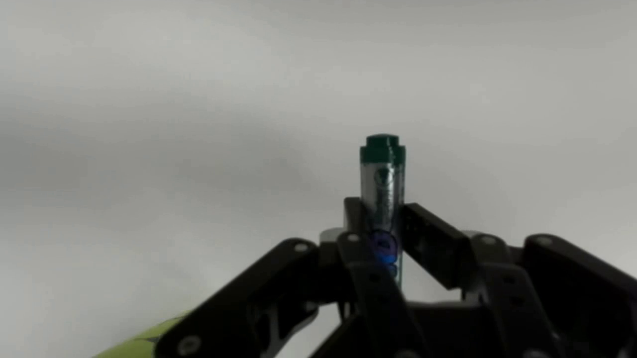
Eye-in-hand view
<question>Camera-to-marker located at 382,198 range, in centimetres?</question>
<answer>16.1 cm</answer>
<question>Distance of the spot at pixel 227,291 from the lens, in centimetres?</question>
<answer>9.9 cm</answer>
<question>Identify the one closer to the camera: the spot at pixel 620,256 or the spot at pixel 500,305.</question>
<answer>The spot at pixel 500,305</answer>
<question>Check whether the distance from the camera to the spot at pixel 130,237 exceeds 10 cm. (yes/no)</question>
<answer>Yes</answer>
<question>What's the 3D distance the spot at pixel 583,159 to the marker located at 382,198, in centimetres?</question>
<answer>14.9 cm</answer>
